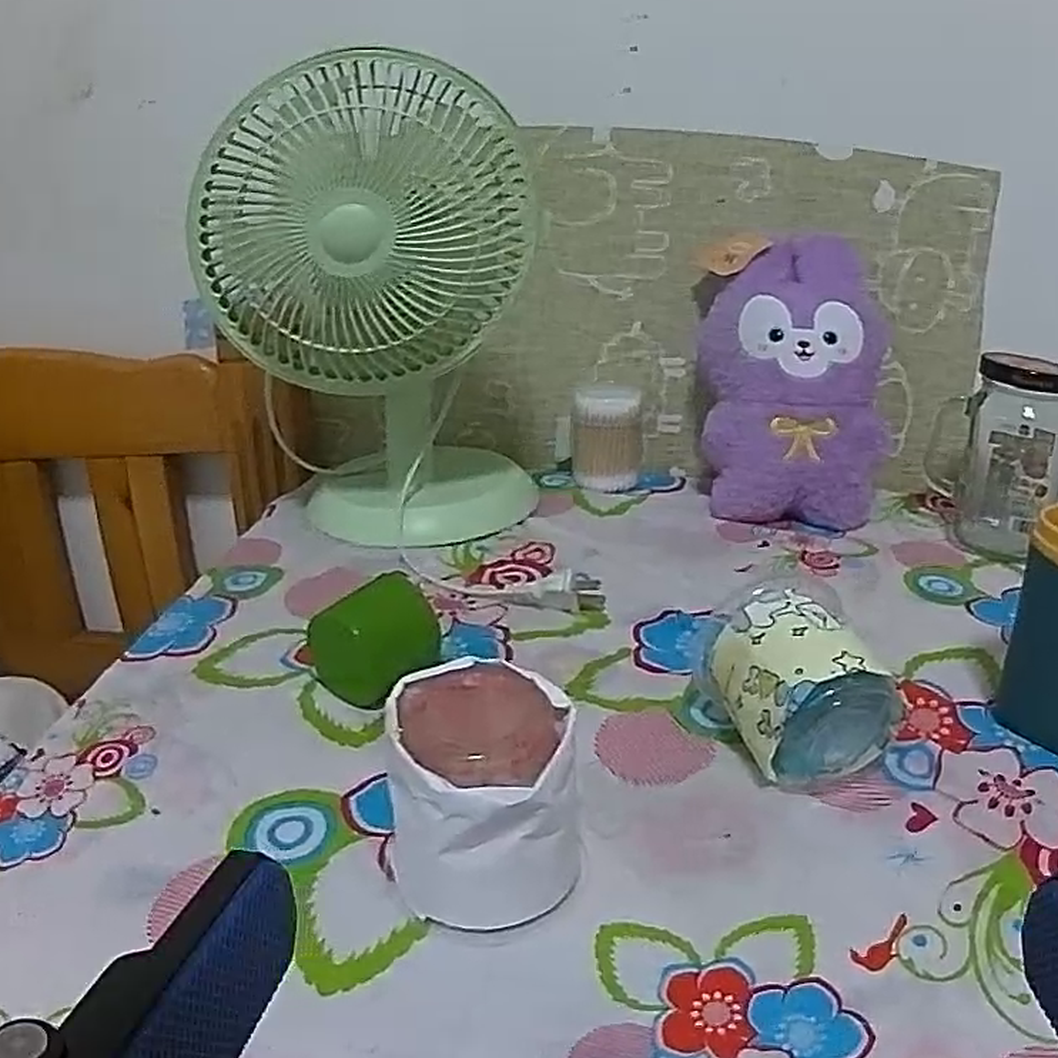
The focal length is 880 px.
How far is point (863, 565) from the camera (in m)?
0.598
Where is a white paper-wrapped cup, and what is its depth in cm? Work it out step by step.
Location: (482, 859)
Endpoints: (392, 798), (576, 793)
Size in the image = sqrt((576 - 392)^2 + (798 - 793)^2) = 184 px
True size: about 6.1 cm
Depth = focal length * true size / size in the image = 880 * 6.1 / 184 = 29.2 cm
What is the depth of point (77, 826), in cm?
31.3
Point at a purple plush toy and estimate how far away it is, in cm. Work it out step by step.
Location: (790, 337)
Endpoints: (705, 380), (877, 382)
Size in the image = sqrt((877 - 705)^2 + (382 - 380)^2) = 172 px
True size: about 12.9 cm
Depth = focal length * true size / size in the image = 880 * 12.9 / 172 = 66.0 cm
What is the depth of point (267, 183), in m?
0.441
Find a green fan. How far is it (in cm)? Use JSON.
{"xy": [362, 196], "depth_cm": 44.4}
